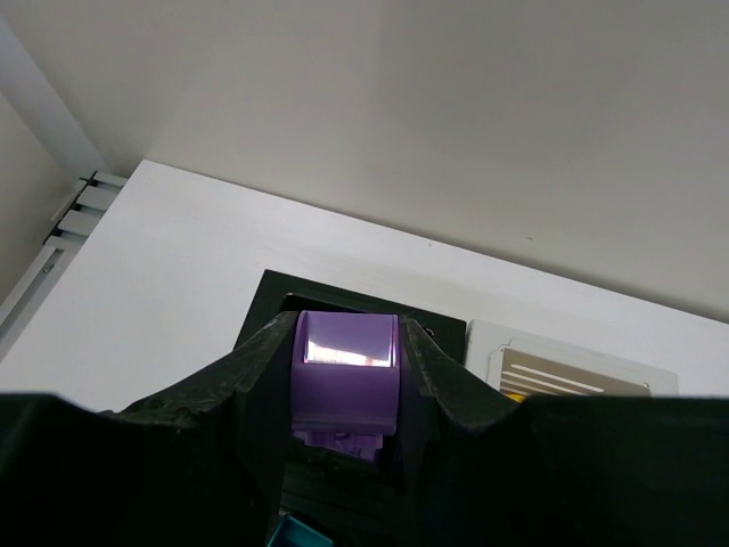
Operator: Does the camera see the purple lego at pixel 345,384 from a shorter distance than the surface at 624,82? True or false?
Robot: True
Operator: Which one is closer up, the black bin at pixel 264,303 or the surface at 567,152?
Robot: The black bin at pixel 264,303
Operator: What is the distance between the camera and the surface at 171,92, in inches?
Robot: Approximately 13.2 in
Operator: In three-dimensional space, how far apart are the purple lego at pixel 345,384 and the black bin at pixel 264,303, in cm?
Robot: Approximately 10.4 cm
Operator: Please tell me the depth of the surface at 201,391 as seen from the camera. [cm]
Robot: Approximately 8.4 cm
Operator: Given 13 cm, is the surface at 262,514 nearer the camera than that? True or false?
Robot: True
